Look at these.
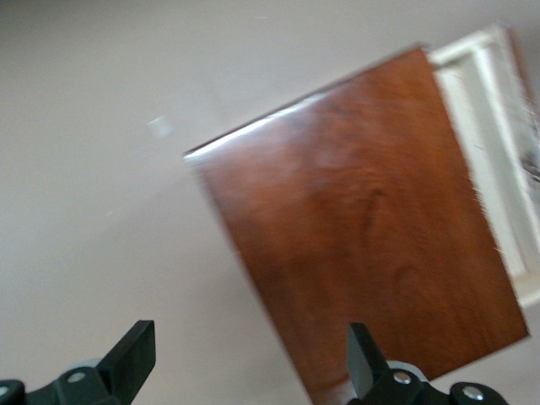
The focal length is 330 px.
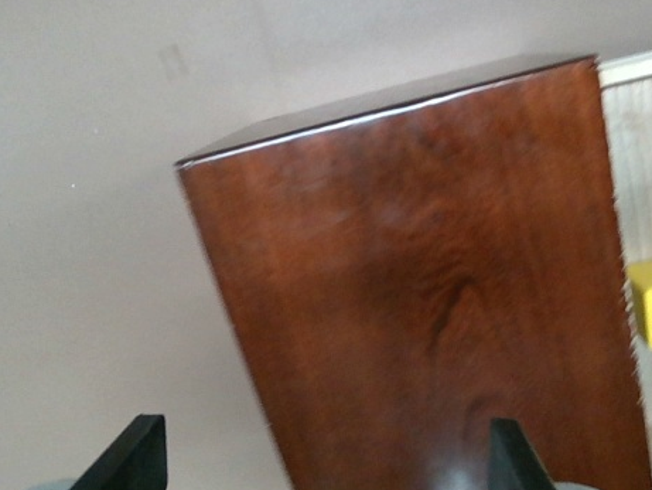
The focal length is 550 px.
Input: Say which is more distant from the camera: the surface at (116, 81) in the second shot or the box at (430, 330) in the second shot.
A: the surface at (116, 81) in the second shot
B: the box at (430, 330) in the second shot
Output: A
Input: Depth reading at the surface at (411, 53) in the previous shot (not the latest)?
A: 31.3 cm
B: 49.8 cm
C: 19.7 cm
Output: A
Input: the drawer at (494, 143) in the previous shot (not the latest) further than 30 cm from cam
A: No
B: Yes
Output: B
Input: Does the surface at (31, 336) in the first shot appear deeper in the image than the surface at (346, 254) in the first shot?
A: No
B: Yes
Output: B
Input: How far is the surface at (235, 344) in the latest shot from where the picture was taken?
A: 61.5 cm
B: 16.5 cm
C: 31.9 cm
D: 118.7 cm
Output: A
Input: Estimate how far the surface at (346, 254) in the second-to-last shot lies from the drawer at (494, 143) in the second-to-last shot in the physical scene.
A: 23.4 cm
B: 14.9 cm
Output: A
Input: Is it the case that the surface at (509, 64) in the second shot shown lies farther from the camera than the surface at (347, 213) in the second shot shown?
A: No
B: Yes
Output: B
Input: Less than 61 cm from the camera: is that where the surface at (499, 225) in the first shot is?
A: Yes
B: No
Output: A
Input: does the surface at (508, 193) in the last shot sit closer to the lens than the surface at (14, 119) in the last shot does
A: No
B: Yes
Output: B
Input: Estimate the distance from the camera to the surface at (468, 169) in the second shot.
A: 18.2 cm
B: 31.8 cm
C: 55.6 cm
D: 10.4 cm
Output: B
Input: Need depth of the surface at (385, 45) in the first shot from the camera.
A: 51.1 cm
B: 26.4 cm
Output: A
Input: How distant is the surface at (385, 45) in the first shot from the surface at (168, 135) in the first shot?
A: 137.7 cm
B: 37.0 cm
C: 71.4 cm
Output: B
